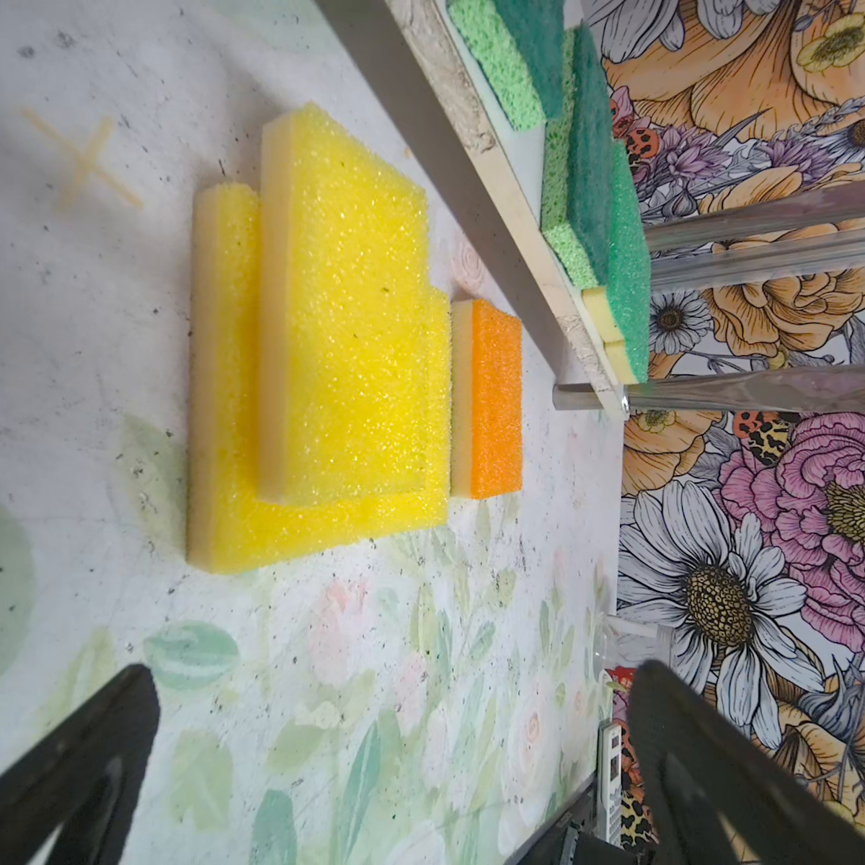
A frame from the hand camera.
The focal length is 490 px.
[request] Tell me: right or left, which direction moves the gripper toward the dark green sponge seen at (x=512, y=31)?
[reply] right
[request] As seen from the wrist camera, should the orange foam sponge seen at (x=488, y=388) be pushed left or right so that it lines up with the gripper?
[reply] left
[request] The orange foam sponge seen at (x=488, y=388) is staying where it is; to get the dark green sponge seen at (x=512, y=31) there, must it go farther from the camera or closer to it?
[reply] farther
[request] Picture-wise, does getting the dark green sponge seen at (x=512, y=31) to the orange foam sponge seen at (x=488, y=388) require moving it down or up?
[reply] down
